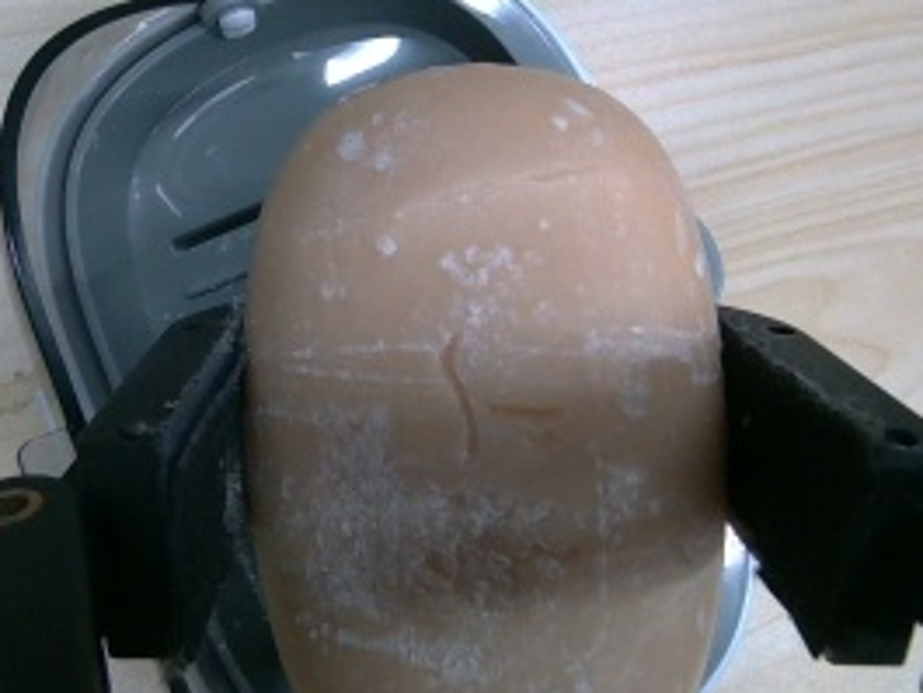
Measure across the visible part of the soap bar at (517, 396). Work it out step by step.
True size ≈ 5.3 cm
Edge pixels: (249, 396), (719, 396)
Size in pixels = 719 − 249 = 470 px
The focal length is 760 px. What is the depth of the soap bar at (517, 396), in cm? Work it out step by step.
Distance = focal length × true size / size in pixels = 760 × 5.3 / 470 = 8.6 cm
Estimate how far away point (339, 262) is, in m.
0.08
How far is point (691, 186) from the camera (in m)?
0.18
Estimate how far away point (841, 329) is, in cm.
18.9
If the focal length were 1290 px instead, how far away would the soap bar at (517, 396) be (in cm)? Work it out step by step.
Distance = focal length × true size / size in pixels = 1290 × 5.3 / 470 = 14.5 cm
